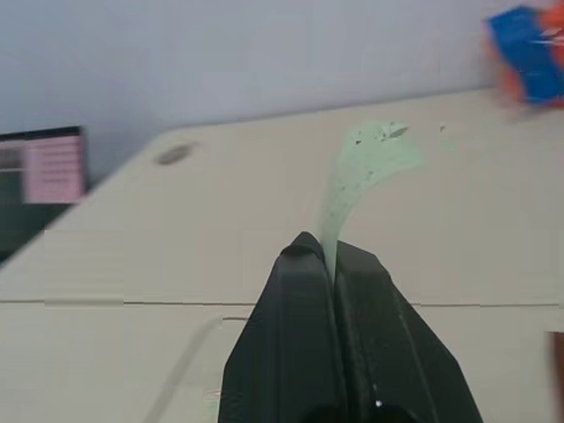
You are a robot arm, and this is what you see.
[request] distance camera the point at column 531, row 38
Report lengths in m. Digits only.
[reply] 0.487
[request] How much more distant than the point at column 292, row 271 is the point at column 549, row 401, in m? Digits only.
[reply] 0.138
[request] How far back from the lens is the point at column 552, row 68, in m? Digits only.
[reply] 0.481
